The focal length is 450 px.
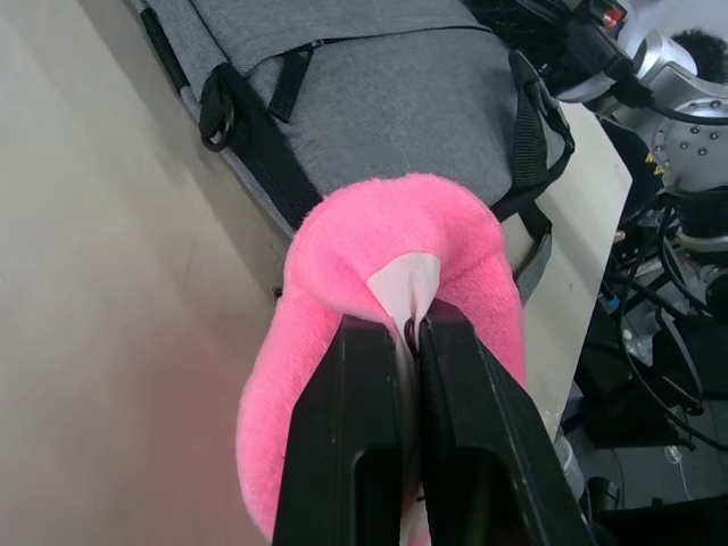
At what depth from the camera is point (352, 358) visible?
0.069m

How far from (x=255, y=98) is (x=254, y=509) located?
0.131 metres

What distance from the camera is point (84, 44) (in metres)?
0.169

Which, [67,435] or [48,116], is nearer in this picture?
[67,435]

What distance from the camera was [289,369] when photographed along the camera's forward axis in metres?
0.084

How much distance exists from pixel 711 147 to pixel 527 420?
0.343 m

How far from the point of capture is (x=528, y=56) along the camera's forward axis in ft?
0.928

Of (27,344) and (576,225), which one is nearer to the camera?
(27,344)

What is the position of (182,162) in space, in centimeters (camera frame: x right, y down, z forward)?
(-7.0, -4.2, 17.3)

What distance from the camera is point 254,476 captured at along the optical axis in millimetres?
79

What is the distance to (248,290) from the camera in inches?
6.68

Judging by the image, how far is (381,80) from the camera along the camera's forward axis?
195 mm

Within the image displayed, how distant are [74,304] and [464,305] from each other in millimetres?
113

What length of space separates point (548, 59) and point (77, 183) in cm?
27.4

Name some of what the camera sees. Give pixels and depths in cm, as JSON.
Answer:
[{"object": "pink plush", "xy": [387, 228], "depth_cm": 8.8}]

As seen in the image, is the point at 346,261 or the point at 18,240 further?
the point at 18,240

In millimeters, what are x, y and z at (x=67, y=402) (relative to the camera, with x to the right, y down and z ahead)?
(-80, 36, 120)

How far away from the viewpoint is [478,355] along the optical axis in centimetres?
6.9
